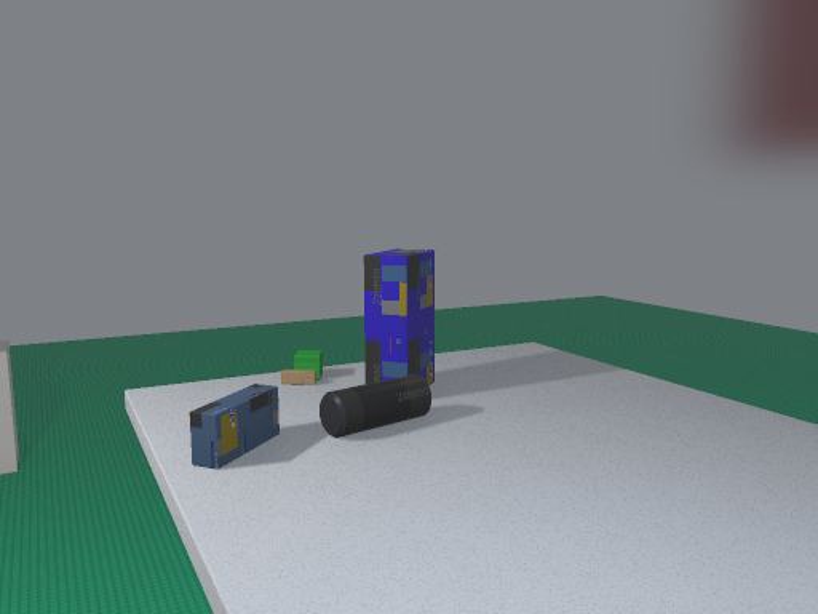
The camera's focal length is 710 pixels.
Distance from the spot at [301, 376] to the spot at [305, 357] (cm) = 3
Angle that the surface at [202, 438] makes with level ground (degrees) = 90
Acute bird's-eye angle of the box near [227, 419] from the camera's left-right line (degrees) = 69
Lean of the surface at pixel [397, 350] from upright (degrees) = 0
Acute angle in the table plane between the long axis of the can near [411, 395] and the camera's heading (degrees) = 51
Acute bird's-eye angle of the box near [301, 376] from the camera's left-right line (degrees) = 7
